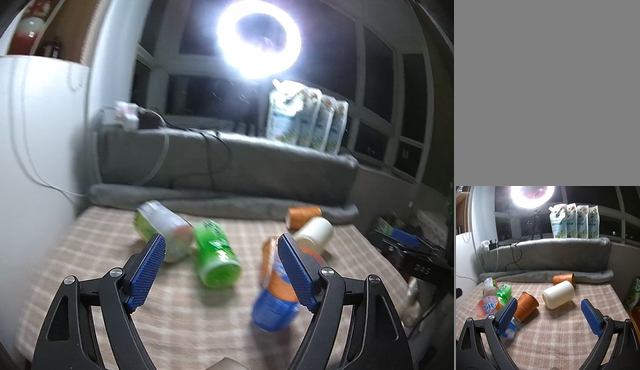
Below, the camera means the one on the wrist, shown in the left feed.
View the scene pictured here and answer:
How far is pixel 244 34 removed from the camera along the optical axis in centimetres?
40.4

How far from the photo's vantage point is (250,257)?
33.2cm

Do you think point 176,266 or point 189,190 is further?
point 189,190

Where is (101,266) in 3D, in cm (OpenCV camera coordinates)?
(-21.6, 14.0, 23.1)

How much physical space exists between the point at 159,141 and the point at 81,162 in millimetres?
249

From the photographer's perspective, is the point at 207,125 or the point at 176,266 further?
the point at 207,125

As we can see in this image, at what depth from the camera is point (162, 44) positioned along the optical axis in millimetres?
824

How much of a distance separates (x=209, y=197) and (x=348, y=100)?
144.9 centimetres

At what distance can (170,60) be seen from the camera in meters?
0.900

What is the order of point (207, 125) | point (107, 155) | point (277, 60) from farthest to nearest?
point (207, 125), point (277, 60), point (107, 155)

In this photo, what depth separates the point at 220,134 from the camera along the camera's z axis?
44.1 centimetres

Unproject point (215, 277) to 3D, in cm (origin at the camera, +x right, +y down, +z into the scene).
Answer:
(-1.6, 13.6, 24.0)

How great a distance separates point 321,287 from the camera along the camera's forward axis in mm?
65

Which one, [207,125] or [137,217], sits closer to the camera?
[137,217]

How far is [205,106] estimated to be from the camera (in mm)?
1113

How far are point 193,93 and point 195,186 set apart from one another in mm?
872

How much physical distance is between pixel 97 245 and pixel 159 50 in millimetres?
1142

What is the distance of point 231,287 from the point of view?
0.849 ft

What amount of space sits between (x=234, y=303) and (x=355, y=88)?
1.724 m

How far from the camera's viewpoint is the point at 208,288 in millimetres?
248

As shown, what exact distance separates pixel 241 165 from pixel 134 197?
0.281m

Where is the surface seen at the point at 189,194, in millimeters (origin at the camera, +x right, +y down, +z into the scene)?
(-95, 25, 444)

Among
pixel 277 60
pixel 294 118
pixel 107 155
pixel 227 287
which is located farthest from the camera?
pixel 294 118
